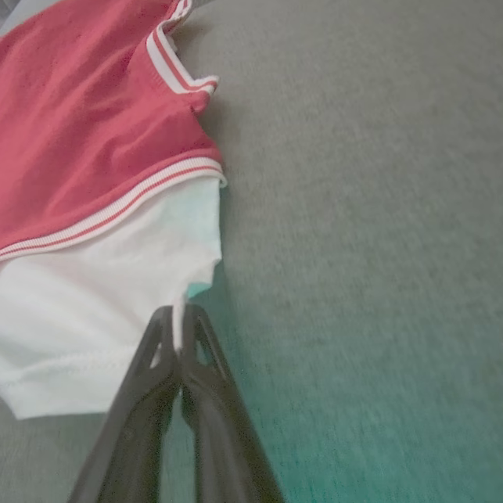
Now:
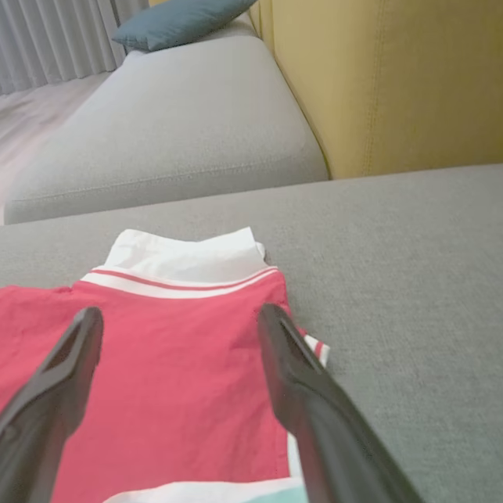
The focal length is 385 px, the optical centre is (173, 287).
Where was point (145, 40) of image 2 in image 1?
out of view
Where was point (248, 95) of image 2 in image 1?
out of view
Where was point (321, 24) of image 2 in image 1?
out of view
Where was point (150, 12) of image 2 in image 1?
out of view
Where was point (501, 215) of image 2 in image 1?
out of view
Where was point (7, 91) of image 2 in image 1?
out of view
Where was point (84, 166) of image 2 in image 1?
hidden
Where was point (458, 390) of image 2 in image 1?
[370, 98]
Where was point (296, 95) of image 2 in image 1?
out of view
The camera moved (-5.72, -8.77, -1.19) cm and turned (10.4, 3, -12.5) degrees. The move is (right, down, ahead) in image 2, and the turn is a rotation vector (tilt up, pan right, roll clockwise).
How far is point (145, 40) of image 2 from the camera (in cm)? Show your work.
In image 1: out of view, so can't triangulate
Estimated depth ≈ 146.5 cm
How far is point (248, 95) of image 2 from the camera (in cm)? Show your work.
In image 1: out of view, so can't triangulate
Estimated depth ≈ 76.8 cm
